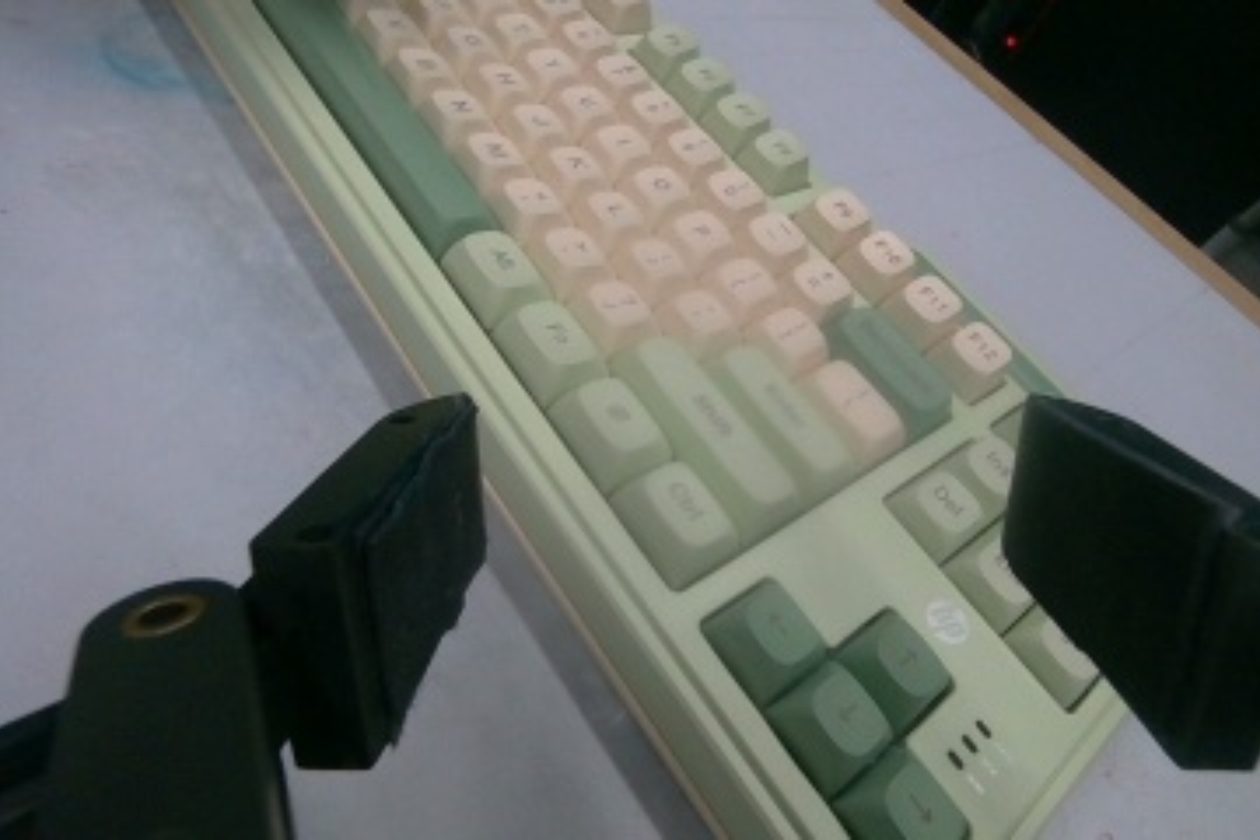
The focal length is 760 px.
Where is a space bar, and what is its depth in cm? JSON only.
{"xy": [425, 183], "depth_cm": 17.9}
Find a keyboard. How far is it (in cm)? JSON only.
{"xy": [750, 386], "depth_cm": 17.4}
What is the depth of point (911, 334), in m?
0.207
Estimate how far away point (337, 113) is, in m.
0.193
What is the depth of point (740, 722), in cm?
13.2
